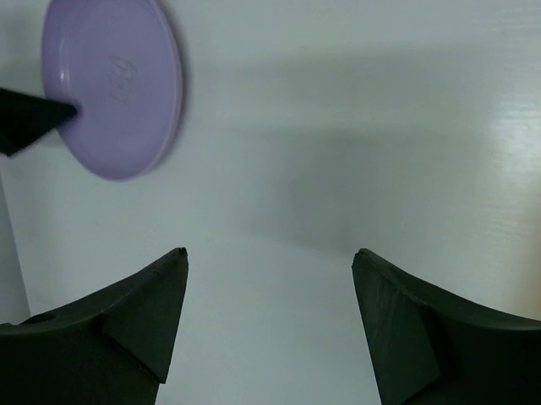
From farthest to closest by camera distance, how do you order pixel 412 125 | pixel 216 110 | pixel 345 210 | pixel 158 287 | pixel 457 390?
1. pixel 216 110
2. pixel 345 210
3. pixel 412 125
4. pixel 158 287
5. pixel 457 390

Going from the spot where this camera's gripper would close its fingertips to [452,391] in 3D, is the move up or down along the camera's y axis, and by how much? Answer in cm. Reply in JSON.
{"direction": "down", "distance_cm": 1.7}

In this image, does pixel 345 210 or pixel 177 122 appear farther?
pixel 177 122

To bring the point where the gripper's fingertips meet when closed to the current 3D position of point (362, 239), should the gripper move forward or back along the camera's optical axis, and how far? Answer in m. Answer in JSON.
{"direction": "forward", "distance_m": 0.109}

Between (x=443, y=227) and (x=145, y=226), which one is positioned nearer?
(x=443, y=227)

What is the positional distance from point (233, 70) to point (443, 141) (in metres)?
0.172

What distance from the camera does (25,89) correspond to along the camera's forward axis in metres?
0.425

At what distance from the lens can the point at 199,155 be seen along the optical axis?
0.315 m

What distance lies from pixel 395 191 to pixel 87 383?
215 mm

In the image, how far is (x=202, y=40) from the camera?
0.284 m

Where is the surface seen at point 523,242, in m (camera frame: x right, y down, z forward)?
(0.156, 0.023, 0.207)

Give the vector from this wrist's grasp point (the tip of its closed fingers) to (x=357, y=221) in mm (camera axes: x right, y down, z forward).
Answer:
(65, -10, 107)

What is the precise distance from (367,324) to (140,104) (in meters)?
0.300

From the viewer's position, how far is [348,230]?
0.857ft

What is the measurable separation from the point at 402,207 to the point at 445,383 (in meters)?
0.180

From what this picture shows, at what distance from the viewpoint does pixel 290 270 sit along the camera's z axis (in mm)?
295

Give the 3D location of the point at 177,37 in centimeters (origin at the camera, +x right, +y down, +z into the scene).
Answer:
(-8.8, -15.1, 29.5)

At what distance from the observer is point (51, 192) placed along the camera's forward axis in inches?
17.87

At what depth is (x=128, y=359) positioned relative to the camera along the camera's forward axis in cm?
8.7

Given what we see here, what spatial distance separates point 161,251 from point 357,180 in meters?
0.238

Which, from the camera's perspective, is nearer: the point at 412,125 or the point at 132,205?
the point at 412,125

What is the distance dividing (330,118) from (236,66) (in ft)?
0.305

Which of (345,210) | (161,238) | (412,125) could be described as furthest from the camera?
(161,238)

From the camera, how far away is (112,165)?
1.188 ft

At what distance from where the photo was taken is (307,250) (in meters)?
0.282

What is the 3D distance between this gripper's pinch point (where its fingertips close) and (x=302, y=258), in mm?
142

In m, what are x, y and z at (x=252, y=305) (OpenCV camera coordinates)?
(-0.024, 0.097, 0.326)
